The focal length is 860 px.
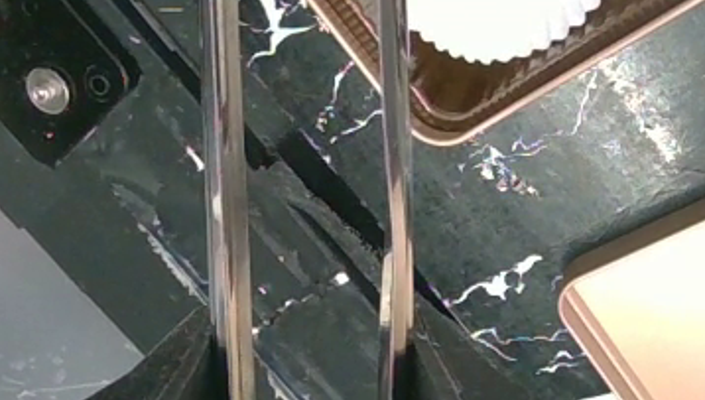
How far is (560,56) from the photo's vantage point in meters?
0.23

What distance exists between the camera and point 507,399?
99mm

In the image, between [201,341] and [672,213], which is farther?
[672,213]

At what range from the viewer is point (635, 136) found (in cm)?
28.5

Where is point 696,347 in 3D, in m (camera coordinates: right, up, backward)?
(0.124, -0.053, -0.310)

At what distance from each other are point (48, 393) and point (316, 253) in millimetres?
192

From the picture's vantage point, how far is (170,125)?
34.6 cm

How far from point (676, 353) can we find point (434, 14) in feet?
0.52

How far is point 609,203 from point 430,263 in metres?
0.07

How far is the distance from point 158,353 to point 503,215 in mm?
213

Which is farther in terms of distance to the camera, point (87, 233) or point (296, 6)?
point (87, 233)

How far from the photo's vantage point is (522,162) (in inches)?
11.88

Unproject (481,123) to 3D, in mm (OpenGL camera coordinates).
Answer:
(35, 21, -234)

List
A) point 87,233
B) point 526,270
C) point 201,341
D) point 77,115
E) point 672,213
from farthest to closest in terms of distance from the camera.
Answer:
point 87,233
point 77,115
point 526,270
point 672,213
point 201,341

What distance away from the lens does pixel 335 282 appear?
0.35 meters

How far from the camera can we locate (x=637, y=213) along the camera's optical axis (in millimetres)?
296

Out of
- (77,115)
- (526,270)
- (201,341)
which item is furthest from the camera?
(77,115)

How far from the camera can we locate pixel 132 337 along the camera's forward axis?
402mm

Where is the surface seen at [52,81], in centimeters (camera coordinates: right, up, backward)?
(-12.3, 4.8, -34.6)

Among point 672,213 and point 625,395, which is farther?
point 625,395

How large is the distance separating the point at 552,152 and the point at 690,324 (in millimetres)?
80

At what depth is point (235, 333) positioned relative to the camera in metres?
0.13

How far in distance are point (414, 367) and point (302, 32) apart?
8.07 inches
